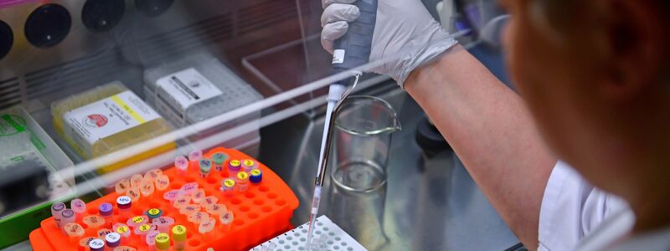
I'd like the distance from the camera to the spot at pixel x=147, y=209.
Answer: roughly 43.9 inches
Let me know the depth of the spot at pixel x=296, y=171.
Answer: roughly 48.4 inches
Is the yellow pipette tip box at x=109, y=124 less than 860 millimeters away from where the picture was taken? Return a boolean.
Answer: false
